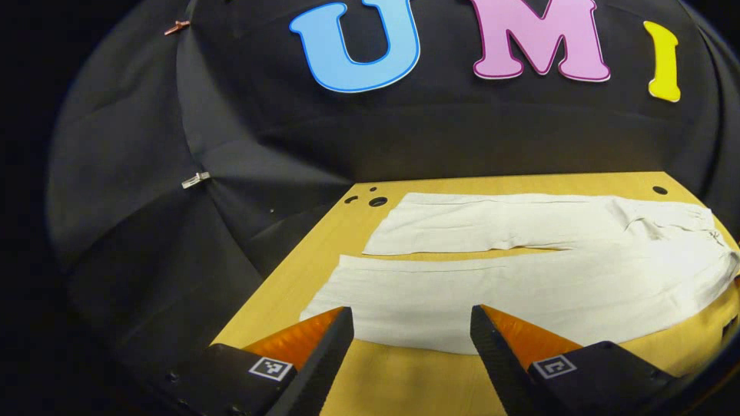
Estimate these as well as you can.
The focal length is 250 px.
**Say whether the spot at (399, 220) is located less than 14 inches from the camera that shot this. Reply YES or NO.**
NO

**Which is at a greater distance from the camera, the spot at (364, 146) or the spot at (560, 43)?**
The spot at (364, 146)

**Between the spot at (288, 333) and the spot at (277, 45), which is nearer the lens?**
The spot at (288, 333)

**Estimate the distance that separates the spot at (229, 191) and the spot at (399, 220). Roughly is fine.**
Approx. 24 inches

**Could you estimate how far the spot at (229, 191) is from the camera? Roughly is fine.**
Approx. 30 inches

